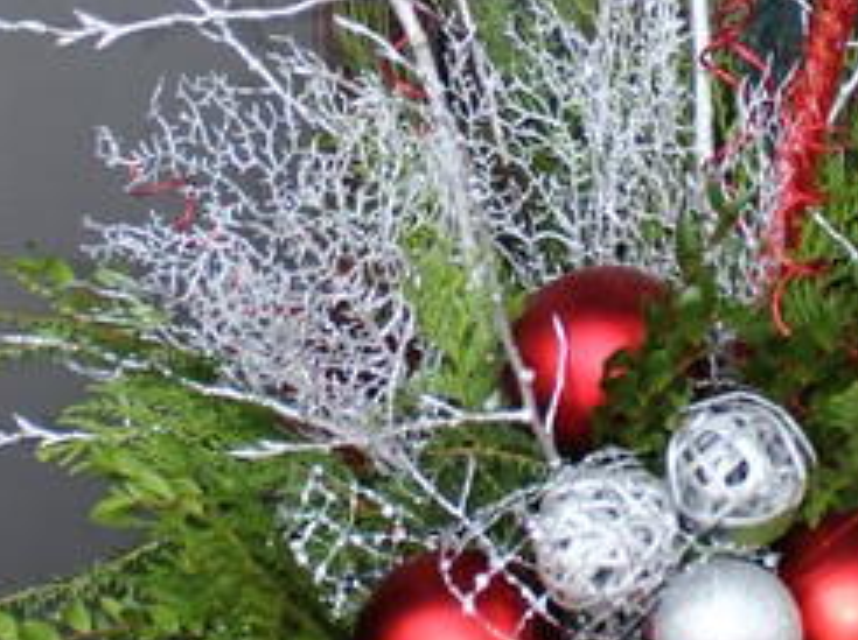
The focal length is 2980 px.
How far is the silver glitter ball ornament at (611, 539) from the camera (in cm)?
187.6
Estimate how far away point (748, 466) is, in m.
1.912
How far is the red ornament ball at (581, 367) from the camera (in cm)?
195.8
